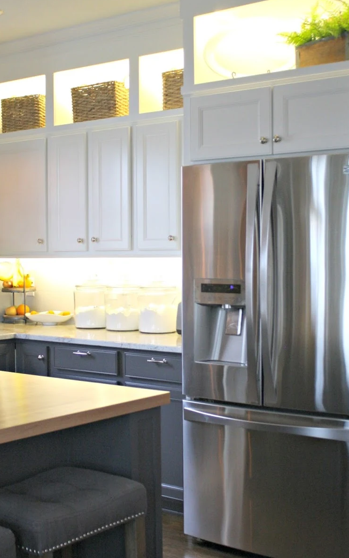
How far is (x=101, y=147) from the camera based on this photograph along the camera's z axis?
4591mm

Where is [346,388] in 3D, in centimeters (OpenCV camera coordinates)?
(73, 46, 312)

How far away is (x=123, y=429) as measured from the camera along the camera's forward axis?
7.89ft

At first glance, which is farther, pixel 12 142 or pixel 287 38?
pixel 12 142

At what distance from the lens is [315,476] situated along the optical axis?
3.19 m

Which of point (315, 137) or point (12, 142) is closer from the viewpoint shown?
point (315, 137)

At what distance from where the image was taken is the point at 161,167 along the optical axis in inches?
171

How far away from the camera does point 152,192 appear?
4.37 meters

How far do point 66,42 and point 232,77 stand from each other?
137cm

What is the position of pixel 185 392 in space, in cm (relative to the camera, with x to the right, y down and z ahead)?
(5, 55, 358)

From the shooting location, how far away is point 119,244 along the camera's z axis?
14.9ft

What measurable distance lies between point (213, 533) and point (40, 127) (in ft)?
9.37

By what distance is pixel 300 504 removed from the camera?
3226 millimetres

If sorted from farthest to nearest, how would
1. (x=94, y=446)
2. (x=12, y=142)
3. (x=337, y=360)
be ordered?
(x=12, y=142) → (x=337, y=360) → (x=94, y=446)

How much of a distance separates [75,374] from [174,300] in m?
0.72

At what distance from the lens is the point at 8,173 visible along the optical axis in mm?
5062

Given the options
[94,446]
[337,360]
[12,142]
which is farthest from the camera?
[12,142]

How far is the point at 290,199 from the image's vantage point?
3224mm

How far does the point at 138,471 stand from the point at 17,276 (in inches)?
126

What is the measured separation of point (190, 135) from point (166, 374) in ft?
4.05

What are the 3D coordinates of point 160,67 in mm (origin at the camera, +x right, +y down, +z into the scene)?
(-84, -1300, 4584)

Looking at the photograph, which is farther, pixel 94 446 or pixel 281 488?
pixel 281 488

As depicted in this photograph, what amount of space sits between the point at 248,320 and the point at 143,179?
1.43 meters
